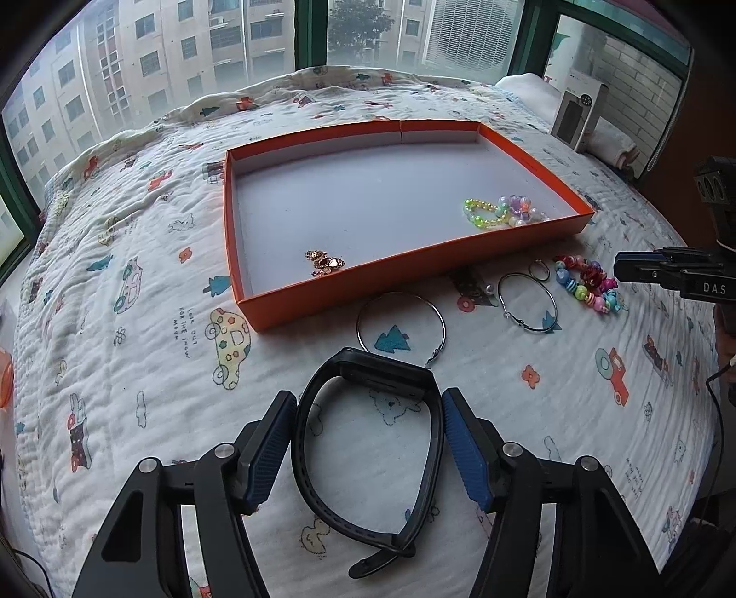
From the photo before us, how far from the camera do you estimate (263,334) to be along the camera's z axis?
148mm

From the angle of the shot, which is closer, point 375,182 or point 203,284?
point 203,284

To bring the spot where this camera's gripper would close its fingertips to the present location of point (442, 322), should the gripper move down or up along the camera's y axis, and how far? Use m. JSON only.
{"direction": "up", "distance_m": 0.033}

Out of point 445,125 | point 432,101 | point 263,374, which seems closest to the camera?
point 263,374

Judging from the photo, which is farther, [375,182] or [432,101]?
[432,101]

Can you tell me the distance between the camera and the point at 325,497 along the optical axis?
10.7cm

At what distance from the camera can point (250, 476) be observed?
66 mm

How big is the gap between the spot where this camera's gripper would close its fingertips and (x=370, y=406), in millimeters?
7

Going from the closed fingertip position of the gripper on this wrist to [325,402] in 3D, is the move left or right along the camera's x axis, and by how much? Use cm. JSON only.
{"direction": "left", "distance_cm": 2.1}

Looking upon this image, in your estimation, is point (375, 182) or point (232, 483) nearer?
point (232, 483)

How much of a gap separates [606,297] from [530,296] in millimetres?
86

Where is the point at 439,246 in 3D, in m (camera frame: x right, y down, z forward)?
(0.038, -0.039, 0.145)

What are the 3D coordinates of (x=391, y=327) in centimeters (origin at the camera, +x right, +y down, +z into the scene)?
(1.2, 0.4, 15.4)

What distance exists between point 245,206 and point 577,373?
0.274 m

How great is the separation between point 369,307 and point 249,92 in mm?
448

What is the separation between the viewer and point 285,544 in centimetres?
9.3

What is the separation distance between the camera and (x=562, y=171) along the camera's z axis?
0.303 m

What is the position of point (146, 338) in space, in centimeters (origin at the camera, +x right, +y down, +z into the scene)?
(-14.2, 1.2, 14.0)

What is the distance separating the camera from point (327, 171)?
230 millimetres

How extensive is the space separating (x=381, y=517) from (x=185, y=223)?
25.2 centimetres

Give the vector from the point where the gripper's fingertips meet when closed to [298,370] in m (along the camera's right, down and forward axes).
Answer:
(-0.035, -0.009, 0.008)

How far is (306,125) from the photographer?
28.9cm

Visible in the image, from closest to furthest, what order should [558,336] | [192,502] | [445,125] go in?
[192,502], [558,336], [445,125]

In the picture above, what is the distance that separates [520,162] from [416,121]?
0.126 meters

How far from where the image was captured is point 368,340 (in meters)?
0.150

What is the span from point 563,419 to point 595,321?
0.091m

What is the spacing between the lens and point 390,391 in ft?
0.419
